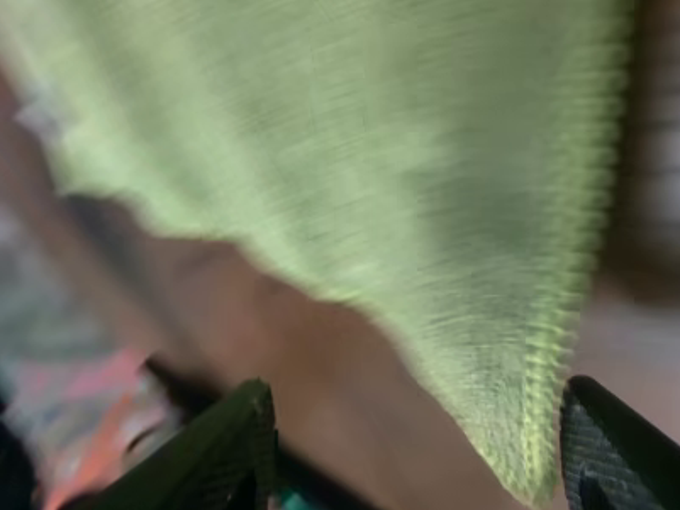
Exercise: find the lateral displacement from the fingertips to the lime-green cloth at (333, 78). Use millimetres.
left by 16 millimeters
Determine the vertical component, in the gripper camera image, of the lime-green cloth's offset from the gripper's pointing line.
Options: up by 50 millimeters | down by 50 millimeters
up by 50 millimeters
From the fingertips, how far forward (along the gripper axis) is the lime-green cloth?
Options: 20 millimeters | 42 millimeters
42 millimeters
